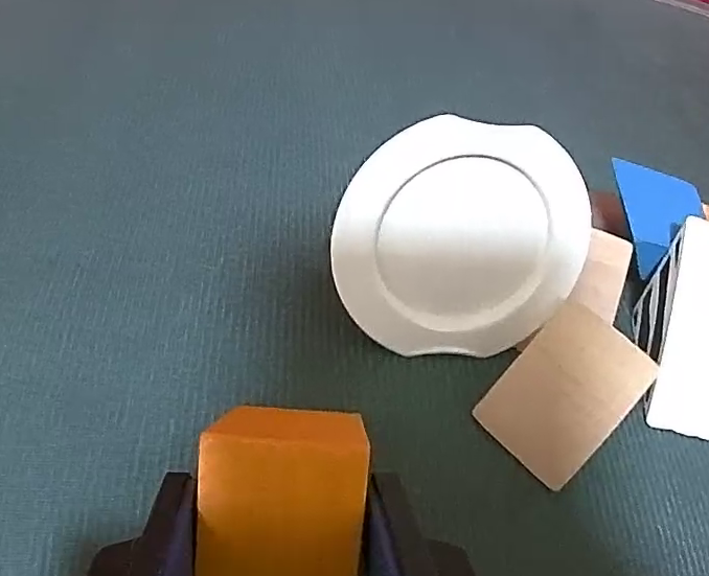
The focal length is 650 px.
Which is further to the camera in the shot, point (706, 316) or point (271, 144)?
point (271, 144)

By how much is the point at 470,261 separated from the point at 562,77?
8.09 inches

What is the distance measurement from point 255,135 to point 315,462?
15.6cm

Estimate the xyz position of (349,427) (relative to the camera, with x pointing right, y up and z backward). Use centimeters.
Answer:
(-0.1, -2.6, -11.7)

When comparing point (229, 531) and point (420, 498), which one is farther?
point (420, 498)

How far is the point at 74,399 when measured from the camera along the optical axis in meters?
0.142

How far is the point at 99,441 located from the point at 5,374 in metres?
0.033

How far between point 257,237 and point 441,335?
6.5cm

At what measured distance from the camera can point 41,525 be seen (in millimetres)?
119

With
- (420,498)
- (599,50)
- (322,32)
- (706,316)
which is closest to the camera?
(420,498)

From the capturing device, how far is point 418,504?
0.137 metres

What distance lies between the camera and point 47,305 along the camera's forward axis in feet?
0.527

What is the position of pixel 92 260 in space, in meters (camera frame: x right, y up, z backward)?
(-0.075, 0.008, -0.175)

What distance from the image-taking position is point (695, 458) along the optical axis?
0.156 m

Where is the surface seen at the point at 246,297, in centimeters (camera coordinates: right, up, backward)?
(-2.9, -0.3, -17.3)

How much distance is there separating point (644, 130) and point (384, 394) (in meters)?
0.216

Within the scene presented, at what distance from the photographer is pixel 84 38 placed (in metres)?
0.280

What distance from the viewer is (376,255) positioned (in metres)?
0.150

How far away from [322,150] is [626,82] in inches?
8.02

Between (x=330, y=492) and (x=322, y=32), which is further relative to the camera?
(x=322, y=32)

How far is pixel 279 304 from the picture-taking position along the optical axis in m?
0.173

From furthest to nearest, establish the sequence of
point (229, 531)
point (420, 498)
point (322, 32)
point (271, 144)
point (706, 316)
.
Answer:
point (322, 32)
point (271, 144)
point (706, 316)
point (420, 498)
point (229, 531)

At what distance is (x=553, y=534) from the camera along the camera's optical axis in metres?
0.136
